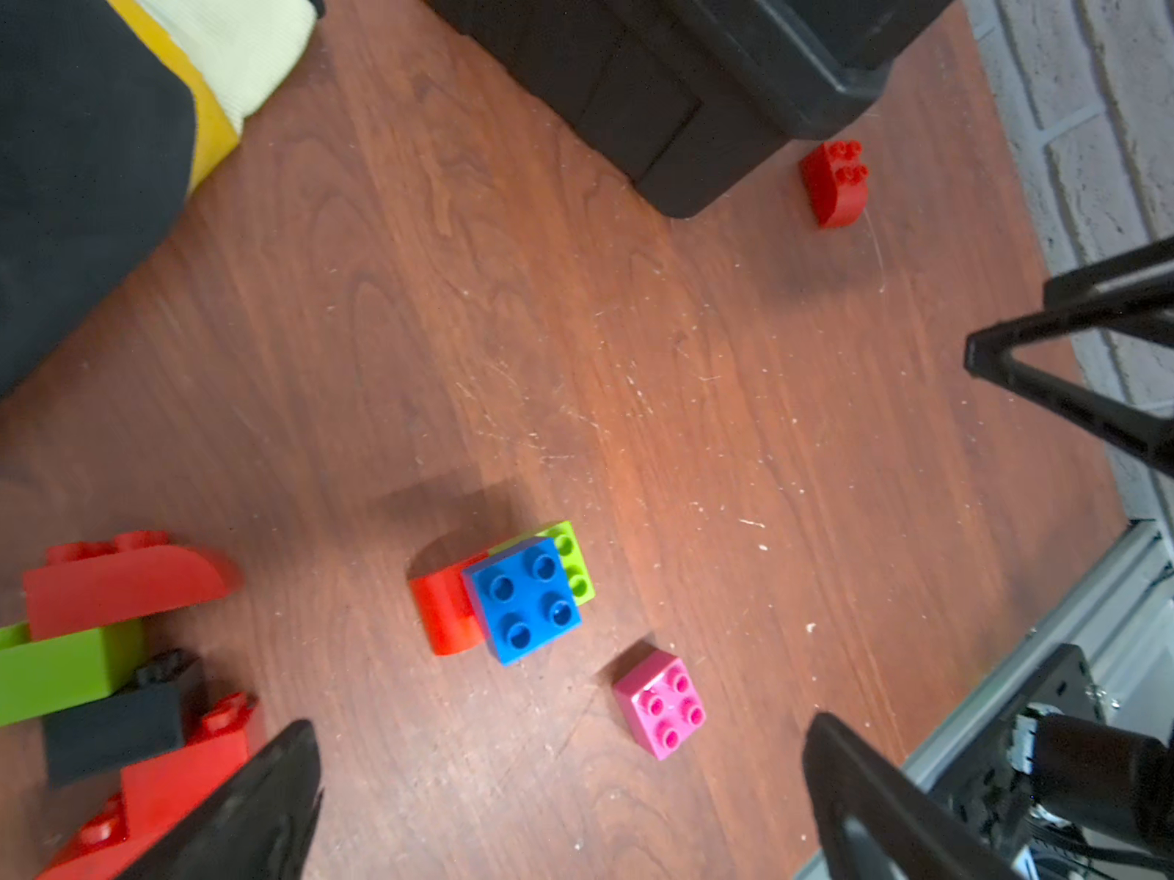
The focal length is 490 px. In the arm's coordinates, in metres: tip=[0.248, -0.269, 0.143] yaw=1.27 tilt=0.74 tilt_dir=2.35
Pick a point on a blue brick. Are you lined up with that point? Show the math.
Blue brick: pixel (519, 597)
Going straight down, the gripper lands at: (454, 634)
Gap right in the image ≈ 0.014 m
Gap up in the image ≈ 0.017 m
Image right, in the arm's axes = (cos(yaw), sin(yaw)) = (cos(1.27), sin(1.27)) = (0.296, 0.955)
Image up, in the arm's axes = (-sin(yaw), cos(yaw)) = (-0.955, 0.296)
Move = gap right * image right + gap up * image up = 0.014 * (0.296, 0.955) + 0.017 * (-0.955, 0.296) = (-0.012, 0.018) m
New position = tip + move = (0.248, -0.269) + (-0.012, 0.018) = (0.236, -0.251) m
Distance to move = sqrt((-0.012)^2 + 0.018^2) = 0.022 m
Lined up (within 0.02 m)? 0.022 >= 0.02, so no
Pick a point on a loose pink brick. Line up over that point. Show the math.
Loose pink brick: pixel (663, 709)
Going straight down, the gripper lands at: (454, 634)
Gap right in the image ≈ 0.096 m
Gap up in the image ≈ -0.036 m
Image right, in the arm's axes = (cos(yaw), sin(yaw)) = (cos(1.27), sin(1.27)) = (0.296, 0.955)
Image up, in the arm's axes = (-sin(yaw), cos(yaw)) = (-0.955, 0.296)
Move = gap right * image right + gap up * image up = 0.096 * (0.296, 0.955) + (-0.036) * (-0.955, 0.296) = (0.063, 0.081) m
New position = tip + move = (0.248, -0.269) + (0.063, 0.081) = (0.311, -0.188) m
Distance to move = sqrt(0.063^2 + 0.081^2) = 0.103 m
Lined up already (within 0.02 m)? 0.103 >= 0.02, so no
